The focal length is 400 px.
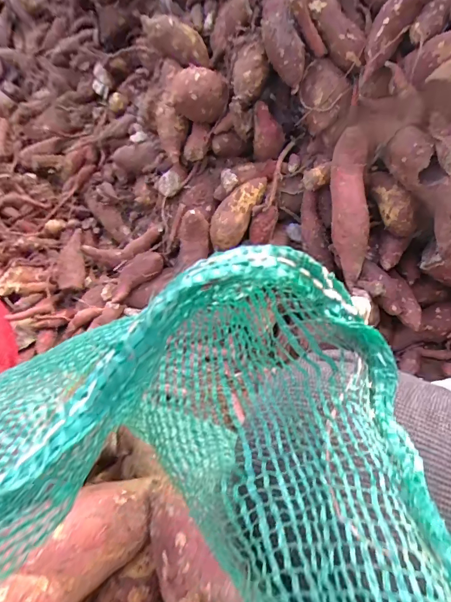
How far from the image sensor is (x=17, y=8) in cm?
103.7

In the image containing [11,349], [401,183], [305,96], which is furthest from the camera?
[11,349]

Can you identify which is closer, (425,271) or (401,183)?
(401,183)

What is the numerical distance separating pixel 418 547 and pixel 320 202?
0.54m

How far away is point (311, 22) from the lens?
533 mm

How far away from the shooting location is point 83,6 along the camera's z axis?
3.094 ft

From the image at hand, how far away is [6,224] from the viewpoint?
79.6 centimetres

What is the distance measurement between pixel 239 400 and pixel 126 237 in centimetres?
59.5

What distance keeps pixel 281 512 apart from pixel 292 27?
22.93 inches

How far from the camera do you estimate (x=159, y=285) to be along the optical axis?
67.0cm

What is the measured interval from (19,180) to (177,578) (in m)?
0.82

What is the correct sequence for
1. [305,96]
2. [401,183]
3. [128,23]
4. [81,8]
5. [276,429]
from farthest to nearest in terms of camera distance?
[81,8]
[128,23]
[305,96]
[401,183]
[276,429]

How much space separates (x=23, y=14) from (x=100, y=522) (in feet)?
3.94

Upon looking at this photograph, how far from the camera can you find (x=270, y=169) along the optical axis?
62.6 cm

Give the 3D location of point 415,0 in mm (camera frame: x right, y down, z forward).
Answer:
(223, -348, 469)

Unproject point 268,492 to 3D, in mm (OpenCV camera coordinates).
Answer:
(16, 69, 142)

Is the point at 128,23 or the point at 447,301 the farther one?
the point at 128,23

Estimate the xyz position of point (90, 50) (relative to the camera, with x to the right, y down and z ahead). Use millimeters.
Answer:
(-276, -514, 869)

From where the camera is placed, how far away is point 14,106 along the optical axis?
0.92 m

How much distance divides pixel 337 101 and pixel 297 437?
52.5 centimetres

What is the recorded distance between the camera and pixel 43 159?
825 mm

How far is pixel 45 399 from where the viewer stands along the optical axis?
19.4 cm

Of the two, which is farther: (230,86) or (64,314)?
(64,314)
